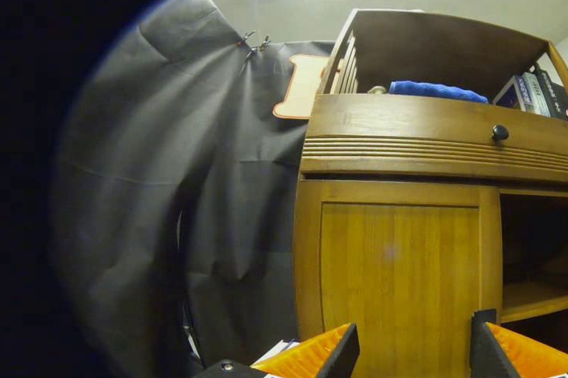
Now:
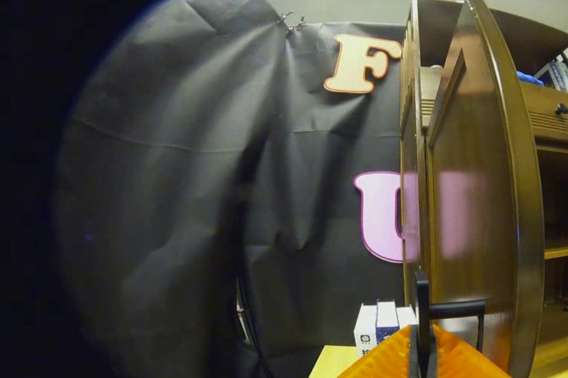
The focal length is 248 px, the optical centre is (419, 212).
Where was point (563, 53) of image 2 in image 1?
[536, 62]
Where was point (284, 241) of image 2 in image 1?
[221, 270]
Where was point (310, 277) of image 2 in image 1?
[250, 306]
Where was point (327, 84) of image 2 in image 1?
[276, 110]
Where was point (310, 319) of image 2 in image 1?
[253, 345]
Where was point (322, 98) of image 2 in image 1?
[272, 125]
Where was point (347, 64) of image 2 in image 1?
[298, 87]
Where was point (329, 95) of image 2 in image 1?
[278, 121]
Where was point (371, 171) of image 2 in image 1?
hidden
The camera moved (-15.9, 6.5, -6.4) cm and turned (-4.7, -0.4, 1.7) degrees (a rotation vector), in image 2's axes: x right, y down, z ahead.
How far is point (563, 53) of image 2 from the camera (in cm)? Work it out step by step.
Same point in image 1: (536, 62)
Lens distortion: too large to triangulate
Depth: about 59.6 cm
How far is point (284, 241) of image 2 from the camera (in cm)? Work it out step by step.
Same point in image 1: (221, 270)
Lens distortion: too large to triangulate
Depth: about 56.1 cm
